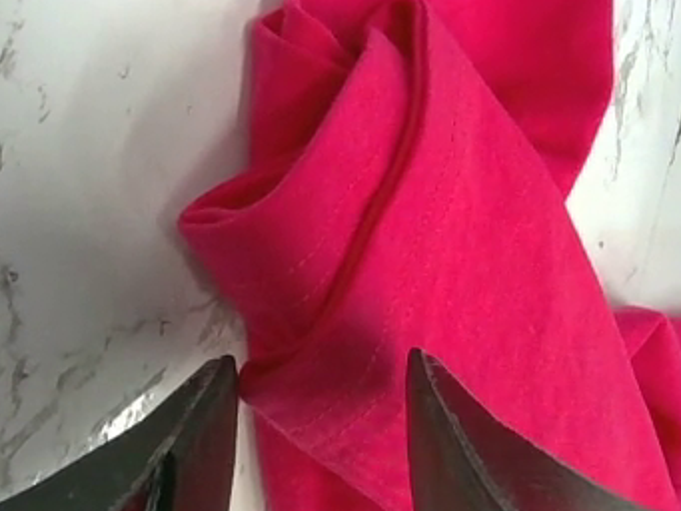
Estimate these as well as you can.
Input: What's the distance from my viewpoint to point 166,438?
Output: ~10.1 centimetres.
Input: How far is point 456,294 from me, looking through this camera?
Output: ~17.3 centimetres.
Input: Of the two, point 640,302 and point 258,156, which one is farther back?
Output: Point 640,302.
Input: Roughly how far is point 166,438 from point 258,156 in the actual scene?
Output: ~7.5 centimetres.
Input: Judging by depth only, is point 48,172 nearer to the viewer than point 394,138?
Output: Yes.
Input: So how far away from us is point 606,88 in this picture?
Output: ~21.6 centimetres.
